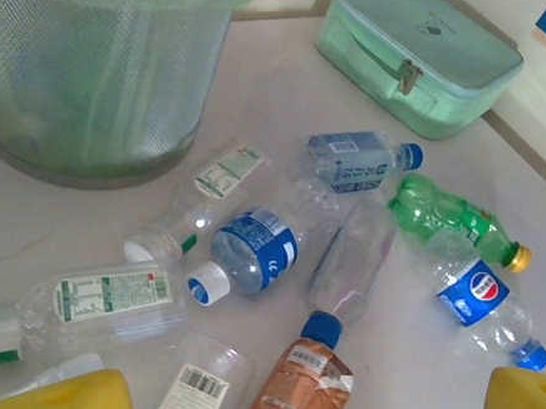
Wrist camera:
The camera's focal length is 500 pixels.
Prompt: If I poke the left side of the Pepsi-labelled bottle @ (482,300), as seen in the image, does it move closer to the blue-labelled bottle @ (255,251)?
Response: No

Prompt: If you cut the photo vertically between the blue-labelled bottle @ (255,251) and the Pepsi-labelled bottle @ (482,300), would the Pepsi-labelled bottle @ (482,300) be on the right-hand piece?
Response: Yes

